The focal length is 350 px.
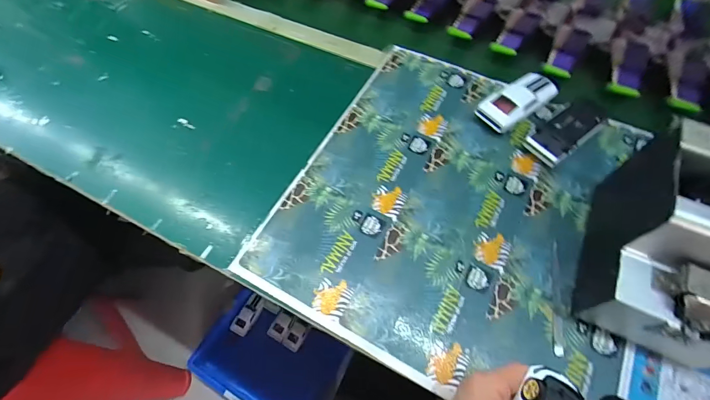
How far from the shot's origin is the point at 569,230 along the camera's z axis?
0.441m

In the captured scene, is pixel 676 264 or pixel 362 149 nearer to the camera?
pixel 676 264

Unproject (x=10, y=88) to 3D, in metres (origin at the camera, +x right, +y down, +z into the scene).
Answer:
(-0.566, -0.183, 0.577)

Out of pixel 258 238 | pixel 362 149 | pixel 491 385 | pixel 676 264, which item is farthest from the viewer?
pixel 362 149

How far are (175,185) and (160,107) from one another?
0.501ft

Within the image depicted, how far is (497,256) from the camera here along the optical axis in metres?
0.427

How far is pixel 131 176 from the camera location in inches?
19.38

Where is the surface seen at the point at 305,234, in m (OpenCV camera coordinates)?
(-0.064, 0.043, 0.447)

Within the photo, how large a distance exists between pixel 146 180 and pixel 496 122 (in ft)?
1.637

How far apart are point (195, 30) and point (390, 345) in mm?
618

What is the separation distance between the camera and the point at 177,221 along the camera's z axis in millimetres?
457

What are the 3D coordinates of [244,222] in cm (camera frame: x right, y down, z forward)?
(-14.3, 2.9, 45.6)

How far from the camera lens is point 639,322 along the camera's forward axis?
0.365 meters

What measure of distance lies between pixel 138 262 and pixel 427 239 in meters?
0.979

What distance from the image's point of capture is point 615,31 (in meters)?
0.600

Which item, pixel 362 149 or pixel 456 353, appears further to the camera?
pixel 362 149

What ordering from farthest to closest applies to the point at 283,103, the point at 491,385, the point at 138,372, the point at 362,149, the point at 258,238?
the point at 138,372, the point at 283,103, the point at 362,149, the point at 258,238, the point at 491,385

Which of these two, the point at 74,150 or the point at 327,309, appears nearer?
the point at 327,309

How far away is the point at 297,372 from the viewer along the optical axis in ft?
3.433

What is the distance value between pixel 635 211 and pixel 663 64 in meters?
0.391

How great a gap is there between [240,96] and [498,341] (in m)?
0.501

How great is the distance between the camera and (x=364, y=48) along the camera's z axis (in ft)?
1.991

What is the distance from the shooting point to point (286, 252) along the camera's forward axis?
435 mm
